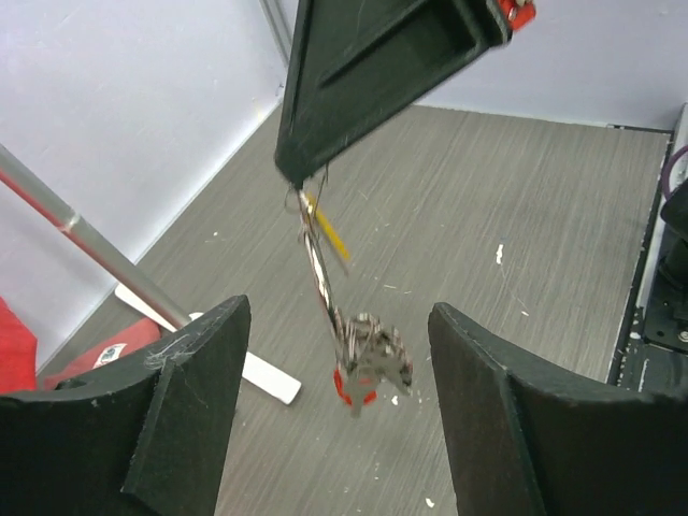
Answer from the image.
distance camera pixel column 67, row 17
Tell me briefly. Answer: I'd say 57.1 centimeters.
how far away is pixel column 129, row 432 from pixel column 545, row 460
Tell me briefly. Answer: I get 6.6 centimeters.
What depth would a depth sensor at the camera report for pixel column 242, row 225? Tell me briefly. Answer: It's about 71.4 centimeters away.
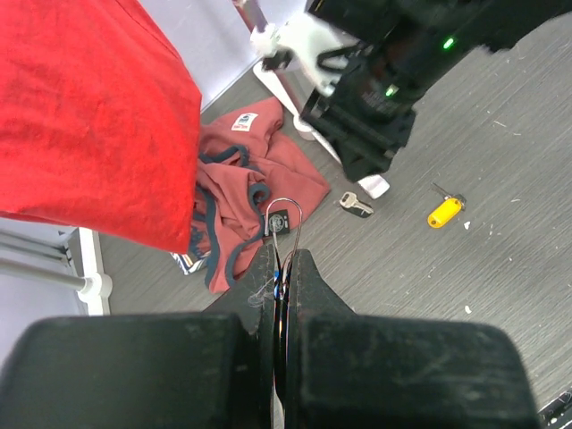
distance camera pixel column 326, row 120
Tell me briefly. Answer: I'd say 31.6 centimeters.
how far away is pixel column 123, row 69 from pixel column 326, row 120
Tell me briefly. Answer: I get 24.3 centimeters.
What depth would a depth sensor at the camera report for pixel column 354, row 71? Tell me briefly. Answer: It's about 29.8 centimeters away.
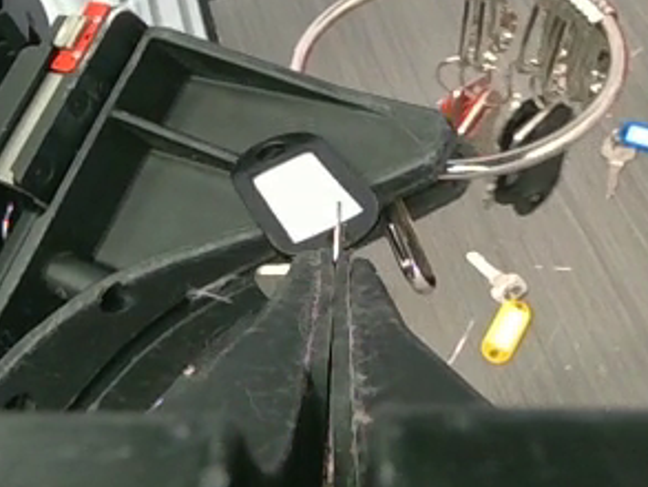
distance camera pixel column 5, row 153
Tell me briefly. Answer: I'd say 20.1 centimeters.
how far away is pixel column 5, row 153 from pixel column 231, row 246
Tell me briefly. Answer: I get 5.9 centimeters.
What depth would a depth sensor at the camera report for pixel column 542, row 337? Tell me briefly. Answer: It's about 61.1 centimeters away.
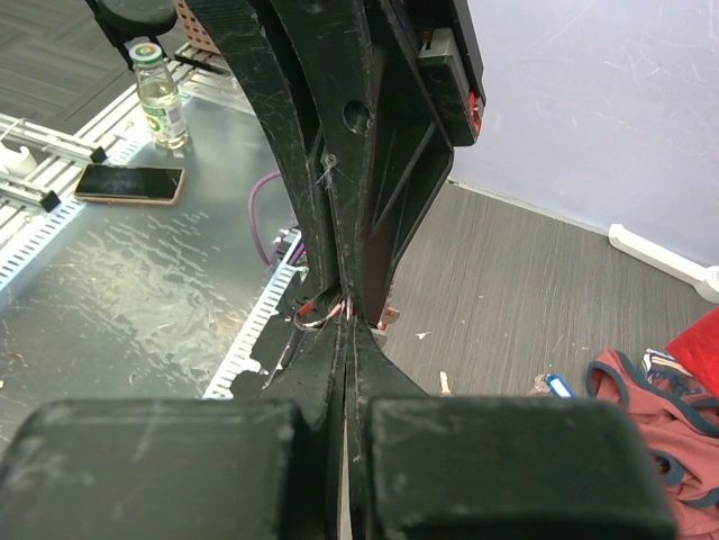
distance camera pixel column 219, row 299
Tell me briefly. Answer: I'd say 63.7 centimeters.
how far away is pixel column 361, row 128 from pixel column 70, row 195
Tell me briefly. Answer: I get 75.6 centimeters.
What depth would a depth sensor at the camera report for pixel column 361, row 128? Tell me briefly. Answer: It's about 12.7 centimeters away.
